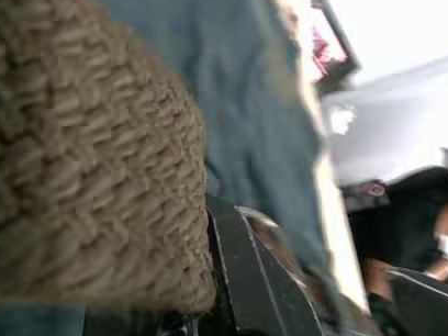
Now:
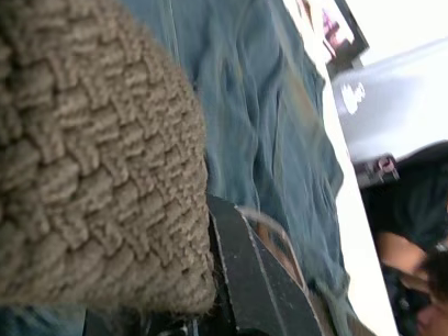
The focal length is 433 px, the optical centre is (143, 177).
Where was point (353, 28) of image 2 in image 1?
[344, 46]
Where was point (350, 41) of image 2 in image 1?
[342, 60]
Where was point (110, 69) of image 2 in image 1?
moved
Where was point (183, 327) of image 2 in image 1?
on the gripper
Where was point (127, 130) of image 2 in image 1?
moved
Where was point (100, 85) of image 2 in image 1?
moved
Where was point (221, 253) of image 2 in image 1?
on the gripper
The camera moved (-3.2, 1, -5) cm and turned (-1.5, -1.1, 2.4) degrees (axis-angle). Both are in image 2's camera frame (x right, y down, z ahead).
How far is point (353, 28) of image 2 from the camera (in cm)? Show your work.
In image 1: (344, 46)
Lens distortion: small
Without the rotation = (344, 46) rotated by (1.5, 1.1, -2.4) degrees = (350, 24)
Shift in y = 24 - 28 = -4 px, too small to triangulate
Depth ~ 97.0 cm
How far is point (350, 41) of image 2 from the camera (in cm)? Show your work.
In image 1: (342, 60)
Lens distortion: small
Without the rotation = (342, 60) rotated by (1.5, 1.1, -2.4) degrees = (348, 38)
Shift in y = 38 - 41 = -3 px, too small to triangulate
Depth ~ 101.9 cm
